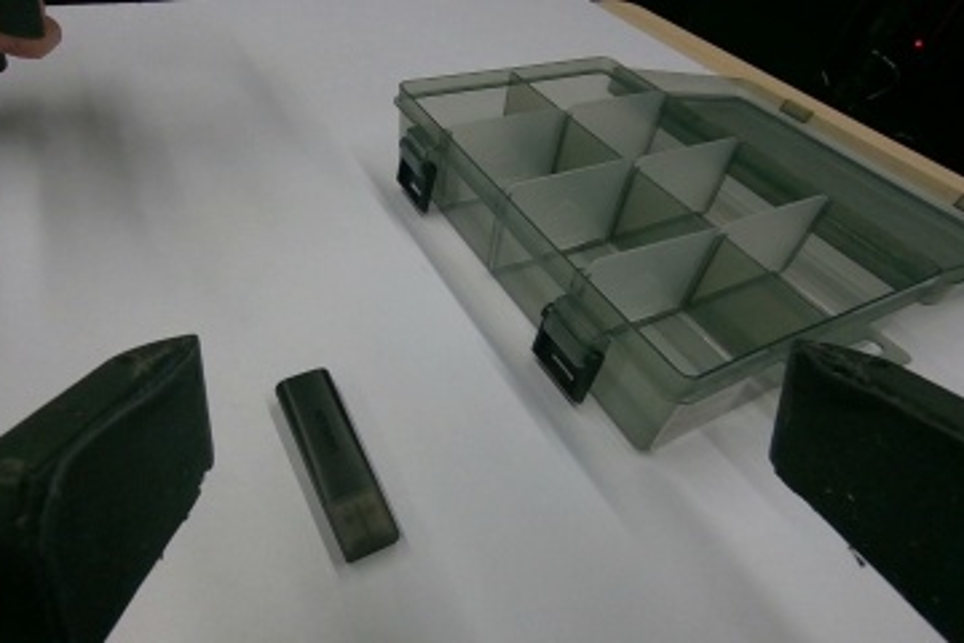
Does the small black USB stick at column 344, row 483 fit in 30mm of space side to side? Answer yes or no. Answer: yes
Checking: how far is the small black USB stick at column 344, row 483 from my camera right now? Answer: 16.7cm
